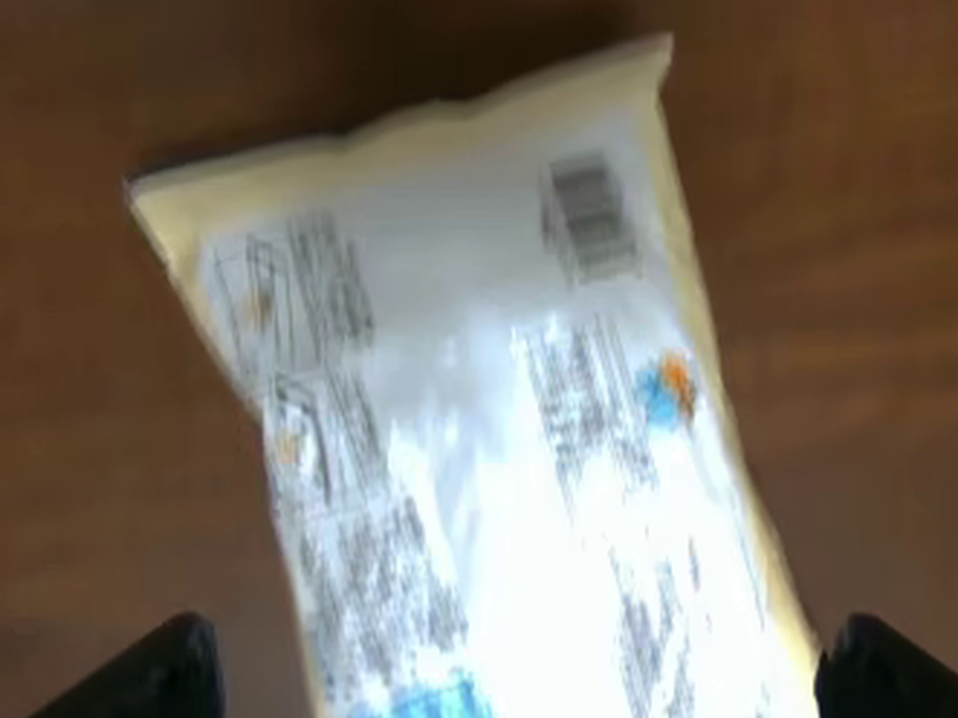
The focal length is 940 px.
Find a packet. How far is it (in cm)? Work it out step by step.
Position in the image: (435, 276)
Edge pixels: (284, 556), (737, 448)
Span in the image = sqrt((737 - 284)^2 + (556 - 448)^2) = 466 px
Physical span: about 10.5 cm
Distance = focal length * physical span / span in the image = 940 * 10.5 / 466 = 21.2 cm
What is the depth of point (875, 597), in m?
0.25
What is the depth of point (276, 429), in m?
0.21
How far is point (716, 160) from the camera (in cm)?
25.6
